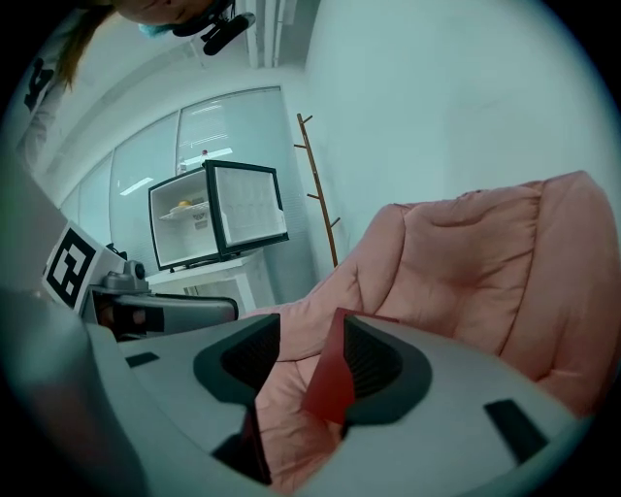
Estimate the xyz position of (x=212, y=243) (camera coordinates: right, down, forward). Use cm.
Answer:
(-59.2, -1.6, 78.0)

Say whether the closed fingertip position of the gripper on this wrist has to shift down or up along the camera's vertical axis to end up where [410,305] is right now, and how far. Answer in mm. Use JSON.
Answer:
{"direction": "down", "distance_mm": 103}

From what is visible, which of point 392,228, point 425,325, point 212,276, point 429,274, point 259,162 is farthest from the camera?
point 259,162

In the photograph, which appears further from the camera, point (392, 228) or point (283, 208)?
point (283, 208)

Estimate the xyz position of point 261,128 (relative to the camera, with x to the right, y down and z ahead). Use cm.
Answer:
(-44.2, -103.1, 104.7)

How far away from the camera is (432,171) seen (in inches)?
14.08

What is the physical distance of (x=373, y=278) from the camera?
43.3 cm

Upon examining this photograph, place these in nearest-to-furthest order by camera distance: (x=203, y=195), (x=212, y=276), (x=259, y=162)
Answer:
(x=212, y=276) → (x=203, y=195) → (x=259, y=162)

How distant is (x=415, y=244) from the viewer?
0.357 metres

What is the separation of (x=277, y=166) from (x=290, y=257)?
0.760 metres

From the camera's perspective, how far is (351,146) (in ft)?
2.532

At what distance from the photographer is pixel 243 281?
55.9cm

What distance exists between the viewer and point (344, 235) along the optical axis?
117.9 centimetres

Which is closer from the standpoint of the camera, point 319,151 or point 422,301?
point 422,301

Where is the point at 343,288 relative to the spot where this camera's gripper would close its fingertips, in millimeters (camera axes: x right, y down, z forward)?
(104, 81, 335)

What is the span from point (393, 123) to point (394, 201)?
1.060 ft

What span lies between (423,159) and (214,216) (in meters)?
0.828

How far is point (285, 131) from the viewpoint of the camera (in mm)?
1092

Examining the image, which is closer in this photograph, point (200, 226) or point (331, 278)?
point (331, 278)

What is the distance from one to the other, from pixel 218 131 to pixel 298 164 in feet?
2.637

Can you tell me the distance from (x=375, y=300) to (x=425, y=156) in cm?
49.7

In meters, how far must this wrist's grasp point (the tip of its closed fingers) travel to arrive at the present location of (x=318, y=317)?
0.325

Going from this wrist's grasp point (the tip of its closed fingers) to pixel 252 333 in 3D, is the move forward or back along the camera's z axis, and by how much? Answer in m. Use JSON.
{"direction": "back", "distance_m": 0.041}

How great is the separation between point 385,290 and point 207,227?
96.0 centimetres

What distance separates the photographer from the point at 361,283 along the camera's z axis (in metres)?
0.448

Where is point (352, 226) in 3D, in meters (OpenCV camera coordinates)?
(0.292, -0.137, 1.019)

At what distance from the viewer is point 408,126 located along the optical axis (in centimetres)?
37.8
